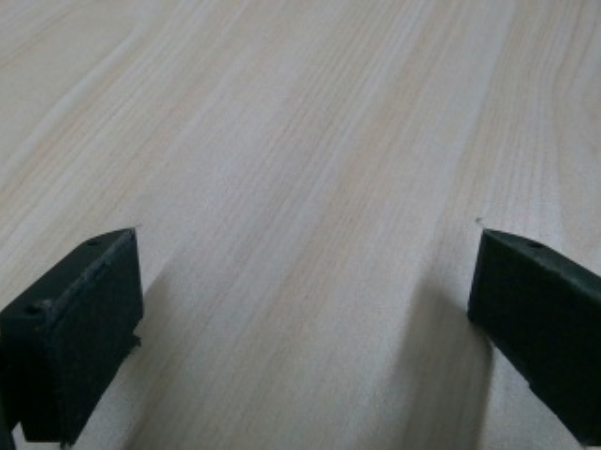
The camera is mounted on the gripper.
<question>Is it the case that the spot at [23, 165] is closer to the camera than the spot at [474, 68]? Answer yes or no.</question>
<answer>Yes</answer>
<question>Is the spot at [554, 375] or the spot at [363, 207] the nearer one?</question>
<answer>spot at [554, 375]</answer>
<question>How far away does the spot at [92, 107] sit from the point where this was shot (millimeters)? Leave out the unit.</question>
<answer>128</answer>
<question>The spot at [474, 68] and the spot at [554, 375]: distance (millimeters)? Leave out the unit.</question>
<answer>110</answer>
